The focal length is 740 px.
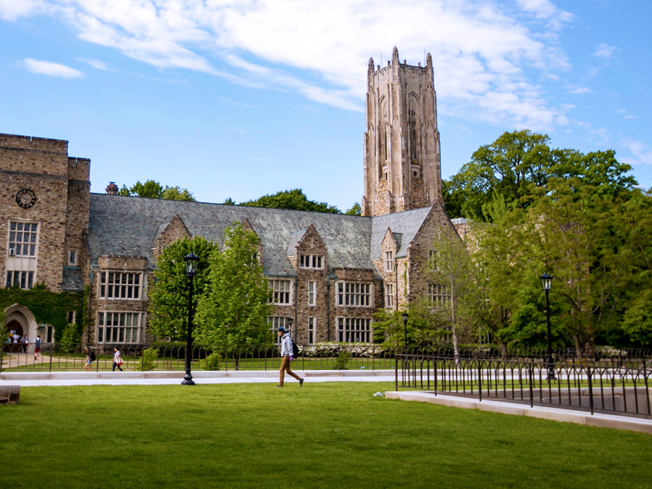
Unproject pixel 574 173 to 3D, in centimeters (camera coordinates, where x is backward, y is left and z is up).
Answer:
(-6099, -1956, 566)

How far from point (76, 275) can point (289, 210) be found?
56.7ft

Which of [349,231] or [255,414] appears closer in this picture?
[255,414]

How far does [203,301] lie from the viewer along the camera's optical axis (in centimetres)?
3752

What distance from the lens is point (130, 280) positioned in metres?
42.9

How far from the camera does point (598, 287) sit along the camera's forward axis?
133 feet

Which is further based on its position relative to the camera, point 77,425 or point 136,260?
point 136,260

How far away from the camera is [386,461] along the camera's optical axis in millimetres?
8662

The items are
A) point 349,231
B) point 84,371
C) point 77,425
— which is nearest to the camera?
point 77,425

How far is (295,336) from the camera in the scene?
4811 centimetres

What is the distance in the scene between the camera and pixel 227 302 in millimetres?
36008

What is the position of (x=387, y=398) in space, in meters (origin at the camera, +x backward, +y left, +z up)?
(-16.66, -1.34, -3.44)

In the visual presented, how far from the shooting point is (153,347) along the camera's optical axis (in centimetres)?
3843

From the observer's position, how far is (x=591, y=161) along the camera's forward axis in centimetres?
6051

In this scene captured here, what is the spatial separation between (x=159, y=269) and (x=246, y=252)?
7.00 metres

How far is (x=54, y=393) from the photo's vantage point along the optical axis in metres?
16.3

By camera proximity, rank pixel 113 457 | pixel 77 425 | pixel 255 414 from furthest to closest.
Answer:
pixel 255 414
pixel 77 425
pixel 113 457

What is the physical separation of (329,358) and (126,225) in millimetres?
15369

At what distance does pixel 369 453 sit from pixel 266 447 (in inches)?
51.2

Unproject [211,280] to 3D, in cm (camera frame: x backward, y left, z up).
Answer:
(-3921, 611, -193)

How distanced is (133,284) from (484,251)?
2082 cm

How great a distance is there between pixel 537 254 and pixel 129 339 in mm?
23230

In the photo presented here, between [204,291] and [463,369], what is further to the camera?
[204,291]
